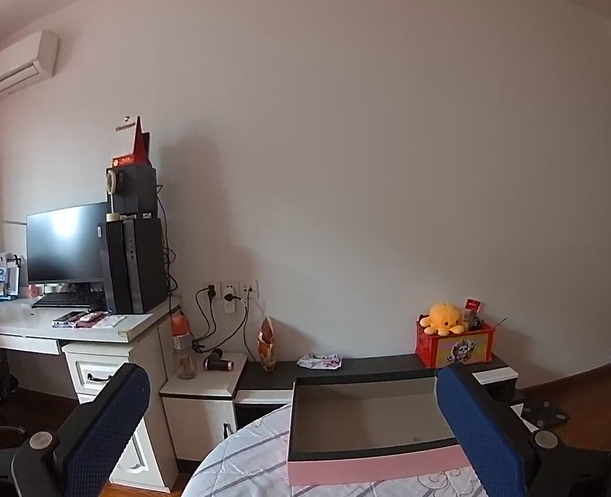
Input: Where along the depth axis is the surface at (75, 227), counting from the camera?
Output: Estimated at 1362 mm.
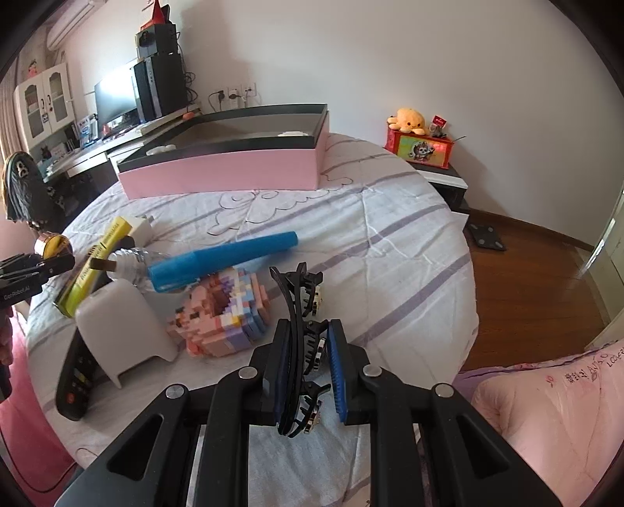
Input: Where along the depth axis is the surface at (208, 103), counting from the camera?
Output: Estimated at 1106 mm.
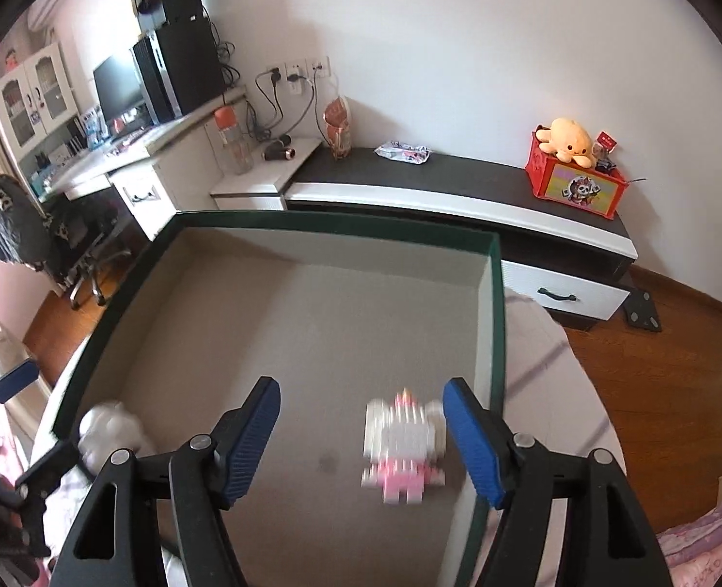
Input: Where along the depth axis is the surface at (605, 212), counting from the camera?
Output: Estimated at 735 mm.
